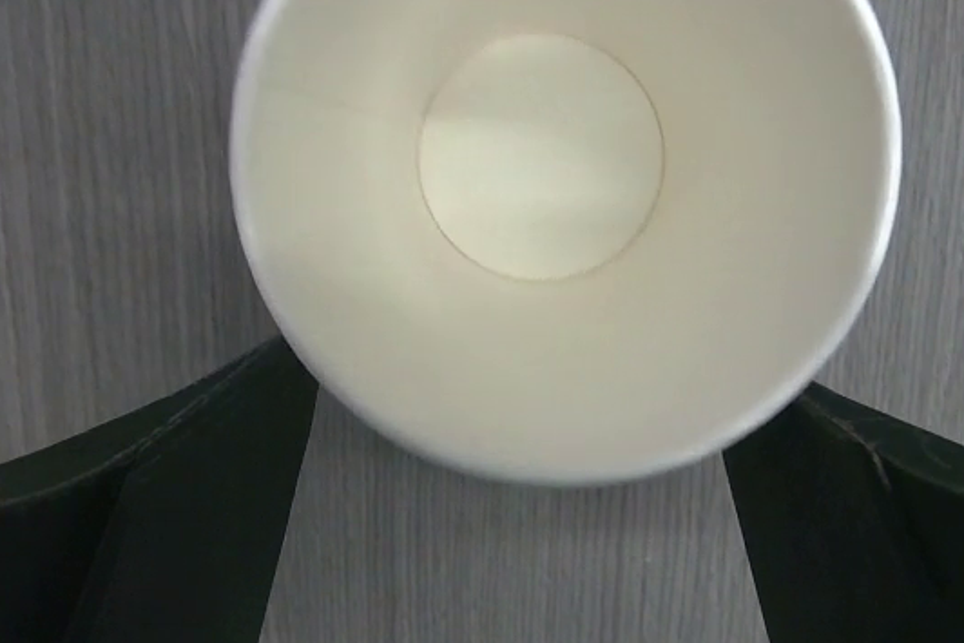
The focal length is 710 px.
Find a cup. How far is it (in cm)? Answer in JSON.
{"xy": [566, 140], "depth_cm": 18.2}
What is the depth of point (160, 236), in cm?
18.4
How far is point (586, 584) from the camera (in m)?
0.202
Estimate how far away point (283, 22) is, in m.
0.089
